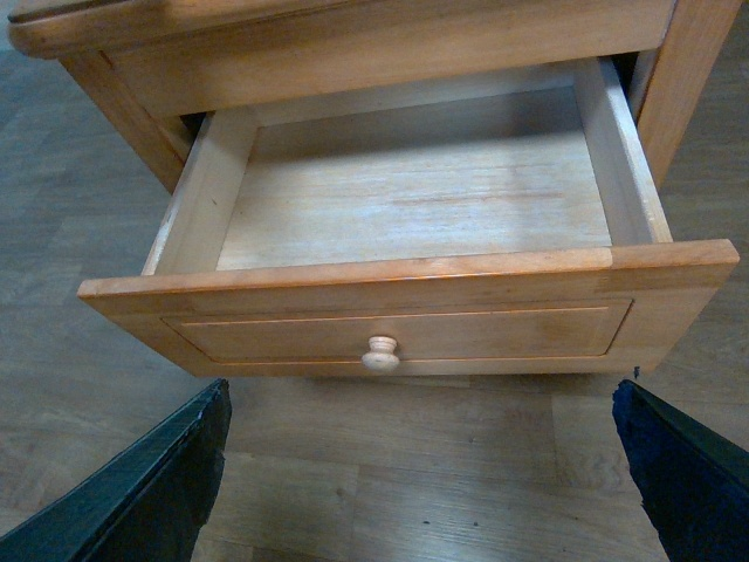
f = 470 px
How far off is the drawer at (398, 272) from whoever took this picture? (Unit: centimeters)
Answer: about 24.5 cm
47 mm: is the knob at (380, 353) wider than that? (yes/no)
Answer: no
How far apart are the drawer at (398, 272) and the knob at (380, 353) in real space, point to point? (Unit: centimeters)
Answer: about 7.5 cm
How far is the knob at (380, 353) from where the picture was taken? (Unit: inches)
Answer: about 11.8 in
